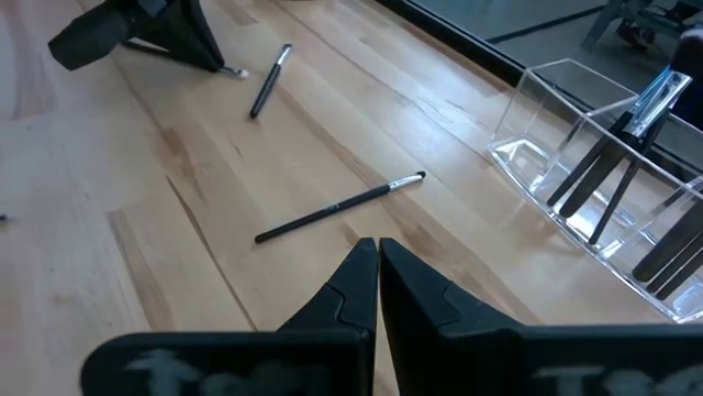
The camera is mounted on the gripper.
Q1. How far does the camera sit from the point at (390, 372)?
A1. The depth is 18.7cm.

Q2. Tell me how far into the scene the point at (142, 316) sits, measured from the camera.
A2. The camera is 19.2cm from the point at (142, 316).

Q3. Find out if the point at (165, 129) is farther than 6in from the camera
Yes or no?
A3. yes

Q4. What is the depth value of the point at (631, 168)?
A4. Approximately 23.5cm.

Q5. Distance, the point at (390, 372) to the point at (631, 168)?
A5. 20.5cm or so.

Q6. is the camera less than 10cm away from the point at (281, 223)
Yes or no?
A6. no

